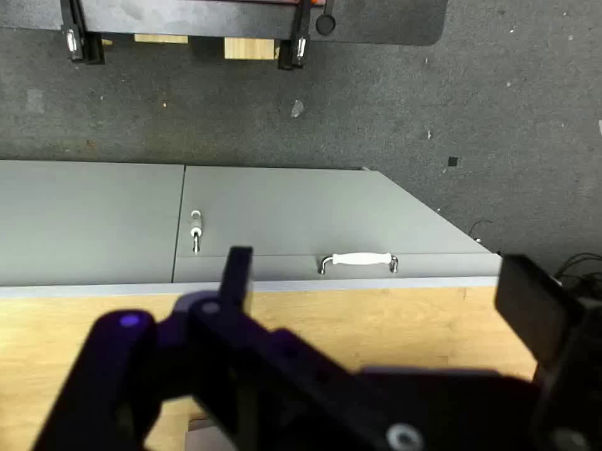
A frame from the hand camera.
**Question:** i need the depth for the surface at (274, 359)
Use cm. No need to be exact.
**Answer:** Approx. 9 centimetres.

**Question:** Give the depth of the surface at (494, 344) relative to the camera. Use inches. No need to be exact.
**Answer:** Approx. 33 inches.

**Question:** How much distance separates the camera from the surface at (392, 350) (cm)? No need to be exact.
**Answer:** Approx. 80 centimetres.

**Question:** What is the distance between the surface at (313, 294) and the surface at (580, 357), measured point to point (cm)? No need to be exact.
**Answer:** Approx. 65 centimetres.

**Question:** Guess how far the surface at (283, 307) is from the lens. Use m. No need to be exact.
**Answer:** Approx. 0.73 metres.

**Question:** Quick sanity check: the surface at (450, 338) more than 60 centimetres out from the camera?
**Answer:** Yes.

